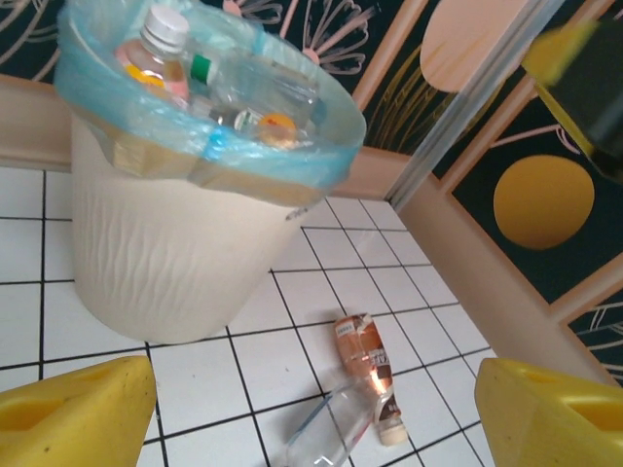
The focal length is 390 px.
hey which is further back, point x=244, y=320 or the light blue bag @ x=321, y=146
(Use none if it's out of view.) I'd go with point x=244, y=320.
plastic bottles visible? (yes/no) Yes.
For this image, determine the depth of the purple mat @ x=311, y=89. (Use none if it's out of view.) none
